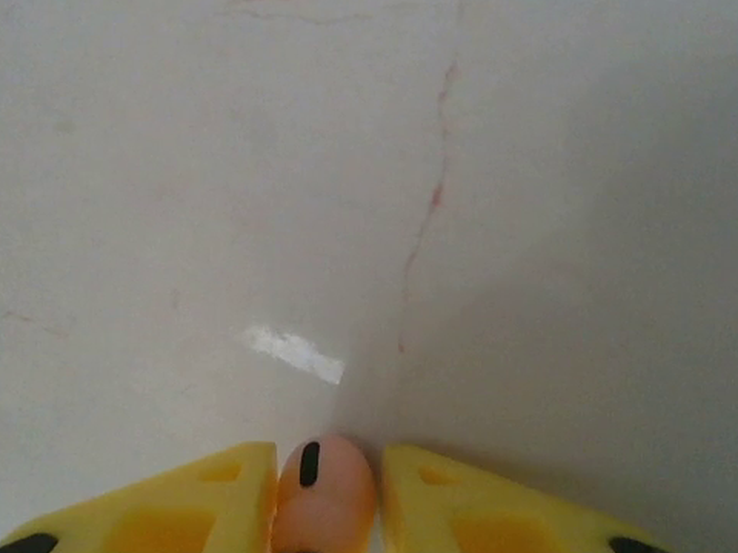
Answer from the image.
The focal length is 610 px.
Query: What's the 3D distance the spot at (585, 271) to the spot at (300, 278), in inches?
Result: ~1.7 inches
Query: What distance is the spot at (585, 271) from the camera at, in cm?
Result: Somewhere near 8.0 centimetres.
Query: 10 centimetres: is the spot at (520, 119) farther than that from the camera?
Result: no
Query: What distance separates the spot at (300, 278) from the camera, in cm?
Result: That's 9.7 centimetres.
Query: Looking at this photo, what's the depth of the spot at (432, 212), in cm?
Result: I'd say 8.7 centimetres.
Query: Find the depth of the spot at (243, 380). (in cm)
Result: Maybe 10.6 centimetres.
